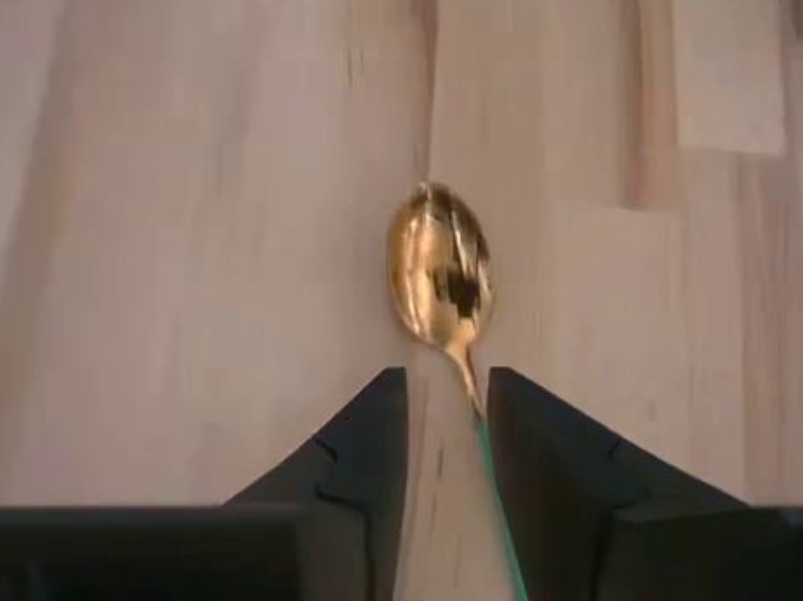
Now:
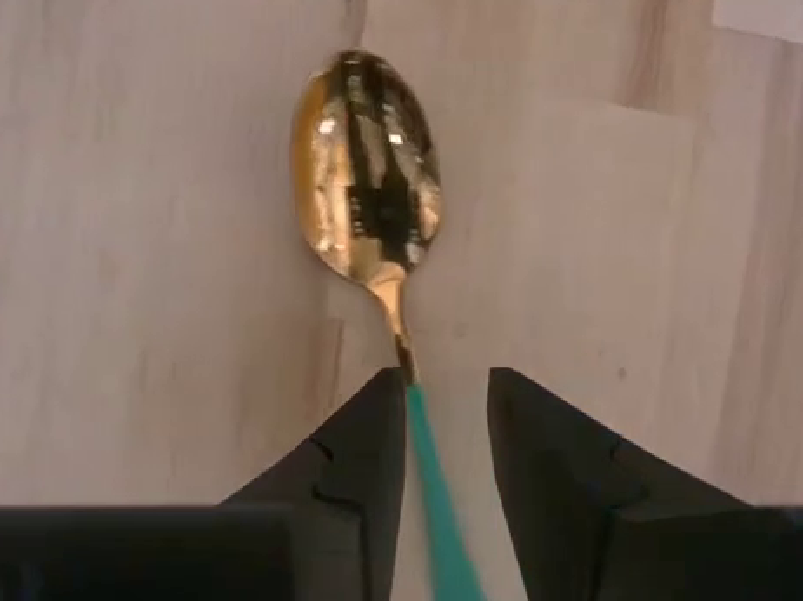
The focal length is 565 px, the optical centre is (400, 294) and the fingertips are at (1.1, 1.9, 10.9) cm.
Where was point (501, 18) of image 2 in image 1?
[524, 153]
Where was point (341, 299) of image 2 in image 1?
[426, 362]
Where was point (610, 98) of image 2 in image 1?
[613, 202]
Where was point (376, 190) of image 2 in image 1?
[446, 271]
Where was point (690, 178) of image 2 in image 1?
[684, 256]
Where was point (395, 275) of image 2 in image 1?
[466, 336]
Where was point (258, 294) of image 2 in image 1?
[364, 361]
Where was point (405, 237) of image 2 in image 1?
[471, 303]
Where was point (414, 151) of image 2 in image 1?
[471, 241]
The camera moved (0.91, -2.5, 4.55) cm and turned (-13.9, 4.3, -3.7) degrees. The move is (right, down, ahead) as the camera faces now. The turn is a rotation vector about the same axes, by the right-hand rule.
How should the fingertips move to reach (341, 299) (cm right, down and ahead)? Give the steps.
Same point in image 1: (426, 362)
Lens distortion: small
Without the rotation = (426, 362) rotated by (13.9, -4.3, 3.7) degrees = (383, 224)
Parallax in y = 224 − 299 = -75 px
Pixels from centre = 224 − 294 = -70 px
Depth = (focal length × move down − pixels from centre × move ahead) / parallax = (565 × (-2.5) − (-70) × 4.55) / (-75) = (-1412.5 − (-318.5)) / (-75) = -1094 / (-75) = 14.6 cm
Right of the camera = (x − centre x) × depth / focal length = (341 − 400) × 14.6 / 565 = -1.5 cm
Down from the camera = (y − centre y) × depth / focal length = (299 − 294) × 14.6 / 565 = 0.1 cm
Offset = (right, down, depth) − fingertips = (-1.5, 0.1, 14.6) − (1.1, 1.9, 10.9) = (-2.6, -1.8, 3.7) cm
Between the fingers? no
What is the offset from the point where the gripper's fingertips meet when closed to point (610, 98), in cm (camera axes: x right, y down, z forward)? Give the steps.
Same point in image 1: (613, 202)
Lens distortion: small
Without the rotation = (613, 202) rotated by (13.9, -4.3, 3.7) degrees = (589, 71)
Parallax in y = 71 − 98 = -27 px
Pixels from centre = 71 − 294 = -223 px
Depth = (focal length × move down − pixels from centre × move ahead) / parallax = (565 × (-2.5) − (-223) × 4.55) / (-27) = (-1412.5 − (-1014.65)) / (-27) = -397.85 / (-27) = 14.7 cm
Right of the camera = (x − centre x) × depth / focal length = (610 − 400) × 14.7 / 565 = 5.5 cm
Down from the camera = (y − centre y) × depth / focal length = (98 − 294) × 14.7 / 565 = -5.1 cm
Offset = (right, down, depth) − fingertips = (5.5, -5.1, 14.7) − (1.1, 1.9, 10.9) = (4.4, -7.0, 3.8) cm
Between the fingers? no
